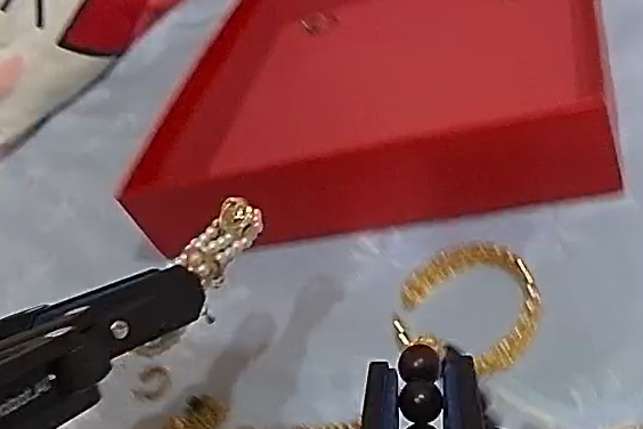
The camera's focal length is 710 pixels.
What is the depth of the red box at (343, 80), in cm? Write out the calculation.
Physical size ≈ 25.1 cm
Opposite edges: (169, 109), (602, 38)
Apparent size = √((602 - 169)² + (109 - 38)²) = 439 px
Depth = focal length · physical size / apparent size = 710 · 25.1 / 439 = 40.6 cm
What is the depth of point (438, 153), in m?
0.28
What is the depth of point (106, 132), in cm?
51.4
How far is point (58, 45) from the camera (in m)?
0.56
